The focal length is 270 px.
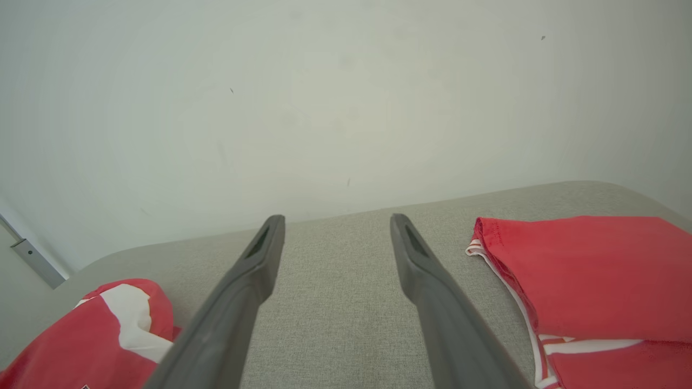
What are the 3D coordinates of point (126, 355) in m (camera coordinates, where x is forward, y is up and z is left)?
(0.217, -0.140, 0.186)

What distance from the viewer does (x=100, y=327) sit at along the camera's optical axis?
25.9 cm

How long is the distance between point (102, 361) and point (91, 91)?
610 millimetres

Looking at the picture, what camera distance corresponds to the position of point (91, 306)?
27.9cm

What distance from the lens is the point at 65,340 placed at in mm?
248

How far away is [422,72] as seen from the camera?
1.507 ft

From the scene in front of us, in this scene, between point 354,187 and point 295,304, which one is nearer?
point 295,304

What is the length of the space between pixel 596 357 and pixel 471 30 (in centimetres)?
45.4

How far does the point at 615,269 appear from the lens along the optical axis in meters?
0.205

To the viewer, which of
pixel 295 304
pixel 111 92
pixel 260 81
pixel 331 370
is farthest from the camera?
pixel 111 92

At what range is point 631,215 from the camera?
30.6 cm

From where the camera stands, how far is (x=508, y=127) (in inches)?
18.96

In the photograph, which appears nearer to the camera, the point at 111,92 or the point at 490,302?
the point at 490,302

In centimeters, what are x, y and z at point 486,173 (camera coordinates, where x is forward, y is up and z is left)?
(52.8, 3.9, -28.4)

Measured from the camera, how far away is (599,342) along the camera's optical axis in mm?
176

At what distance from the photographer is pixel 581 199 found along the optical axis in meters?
0.352

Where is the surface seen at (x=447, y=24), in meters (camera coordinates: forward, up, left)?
(0.422, 0.275, -0.167)

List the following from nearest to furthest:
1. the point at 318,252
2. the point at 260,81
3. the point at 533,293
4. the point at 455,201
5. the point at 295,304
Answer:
1. the point at 533,293
2. the point at 295,304
3. the point at 318,252
4. the point at 455,201
5. the point at 260,81

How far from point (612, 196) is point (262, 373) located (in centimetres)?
48.6

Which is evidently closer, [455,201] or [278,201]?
[455,201]

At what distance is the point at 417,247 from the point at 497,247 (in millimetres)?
214

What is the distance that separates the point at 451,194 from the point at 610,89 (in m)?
0.318

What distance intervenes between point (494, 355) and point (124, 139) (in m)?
0.786
